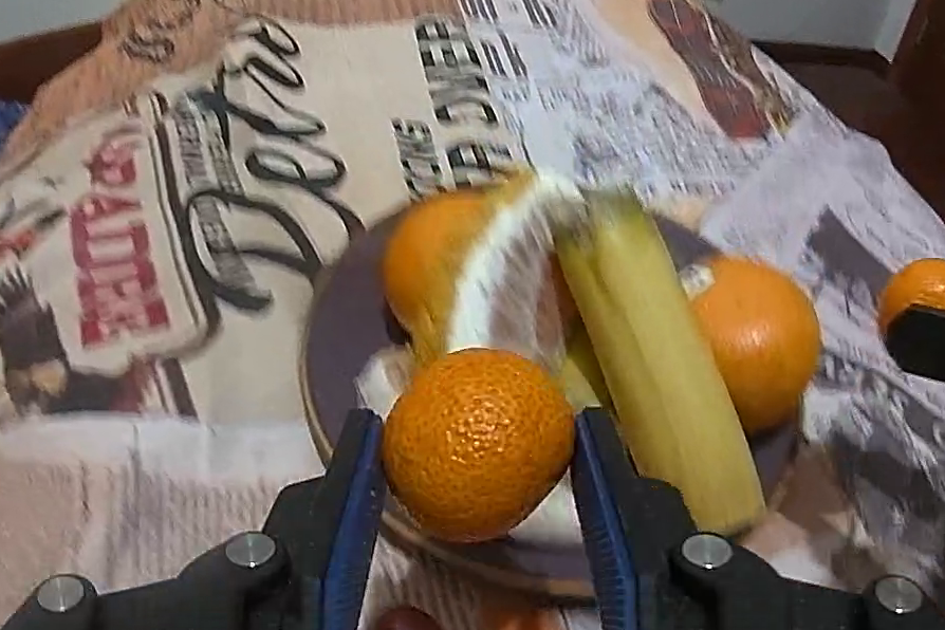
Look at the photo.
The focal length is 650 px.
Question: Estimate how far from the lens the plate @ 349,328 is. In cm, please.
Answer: 24.0 centimeters

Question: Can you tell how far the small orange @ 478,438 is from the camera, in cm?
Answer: 10.8 centimeters

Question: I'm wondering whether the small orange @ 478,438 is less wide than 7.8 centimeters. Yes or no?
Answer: yes

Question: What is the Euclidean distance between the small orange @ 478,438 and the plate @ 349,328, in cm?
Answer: 14.1 centimeters

